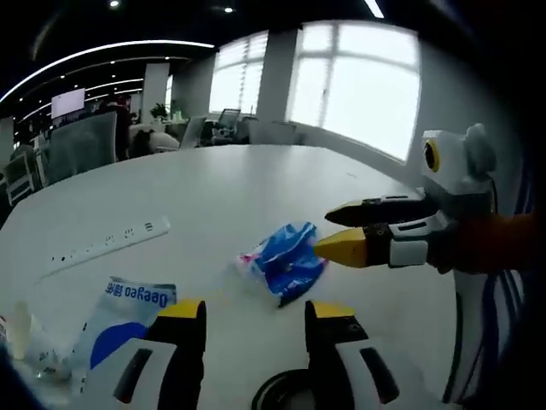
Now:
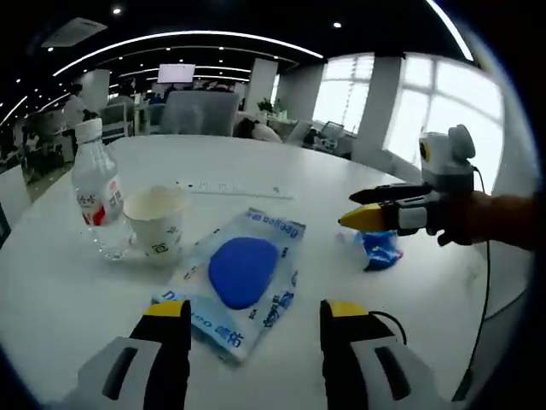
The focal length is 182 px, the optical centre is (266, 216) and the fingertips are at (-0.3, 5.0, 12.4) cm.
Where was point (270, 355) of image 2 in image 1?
out of view
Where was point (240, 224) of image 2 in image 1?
[104, 307]
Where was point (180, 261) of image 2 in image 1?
[71, 373]
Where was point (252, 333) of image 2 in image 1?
out of view
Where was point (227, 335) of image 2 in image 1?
out of view
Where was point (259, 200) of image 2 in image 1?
[132, 250]
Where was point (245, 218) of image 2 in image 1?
[107, 296]
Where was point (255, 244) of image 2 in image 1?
[123, 333]
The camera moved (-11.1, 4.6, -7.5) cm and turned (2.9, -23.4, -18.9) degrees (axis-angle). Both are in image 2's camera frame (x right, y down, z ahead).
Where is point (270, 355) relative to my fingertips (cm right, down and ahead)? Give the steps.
Match in image 1: out of view, so can't triangulate
Depth by eye: about 14.2 cm
Right of the camera: about 0.4 cm
Down from the camera: about 13.9 cm
From the fingertips = (right, down, depth) - fingertips = (0.4, 13.9, 14.2) - (-0.3, 5.0, 12.4) = (0.7, 8.9, 1.8) cm
Between the fingers? no
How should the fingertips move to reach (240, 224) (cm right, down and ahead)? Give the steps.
Match in image 1: (104, 307)
Lens distortion: too large to triangulate
Depth by eye: about 26.6 cm
Right of the camera = (x - centre x) * depth / focal length = (240 - 266) * 26.6 / 182 = -3.8 cm
Down from the camera = (y - centre y) * depth / focal length = (224 - 216) * 26.6 / 182 = 1.2 cm
From the fingertips = (right, down, depth) - fingertips = (-3.8, 1.2, 26.6) - (-0.3, 5.0, 12.4) = (-3.5, -3.8, 14.2) cm
Between the fingers? no
